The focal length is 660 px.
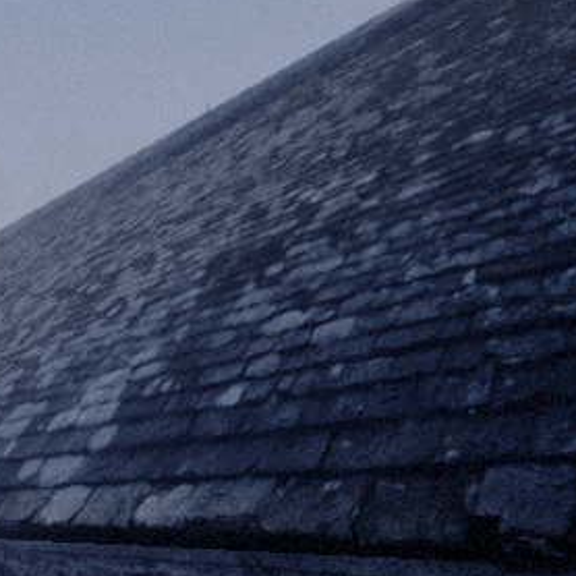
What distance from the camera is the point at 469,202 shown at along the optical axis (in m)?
4.89

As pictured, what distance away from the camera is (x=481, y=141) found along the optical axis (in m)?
5.53

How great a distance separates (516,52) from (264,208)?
2.70m

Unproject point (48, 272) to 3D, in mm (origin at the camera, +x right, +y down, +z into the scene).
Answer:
(-3804, -174, 10645)

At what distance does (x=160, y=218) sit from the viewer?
9.24m

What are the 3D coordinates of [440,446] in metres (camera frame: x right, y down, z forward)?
(0.73, 0.78, 3.14)

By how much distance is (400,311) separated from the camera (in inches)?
168

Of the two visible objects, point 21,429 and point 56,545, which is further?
point 21,429

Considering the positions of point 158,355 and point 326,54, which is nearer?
point 158,355

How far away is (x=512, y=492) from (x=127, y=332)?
188 inches

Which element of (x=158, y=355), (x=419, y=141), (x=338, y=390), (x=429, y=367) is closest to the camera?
(x=429, y=367)

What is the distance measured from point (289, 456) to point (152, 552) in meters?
1.30

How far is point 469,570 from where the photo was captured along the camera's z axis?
2.84 m

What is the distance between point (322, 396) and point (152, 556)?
1586mm

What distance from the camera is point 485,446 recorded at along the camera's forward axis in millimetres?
2989

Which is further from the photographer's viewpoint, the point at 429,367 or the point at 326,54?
the point at 326,54

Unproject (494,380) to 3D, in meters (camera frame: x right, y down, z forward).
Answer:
(1.03, 0.48, 3.32)

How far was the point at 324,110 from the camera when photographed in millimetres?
8664

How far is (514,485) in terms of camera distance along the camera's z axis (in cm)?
271

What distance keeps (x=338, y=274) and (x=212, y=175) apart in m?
4.70

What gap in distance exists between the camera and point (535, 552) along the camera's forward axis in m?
2.49

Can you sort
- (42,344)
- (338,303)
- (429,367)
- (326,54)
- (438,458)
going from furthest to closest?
(326,54), (42,344), (338,303), (429,367), (438,458)

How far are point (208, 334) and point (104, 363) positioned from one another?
1.41m
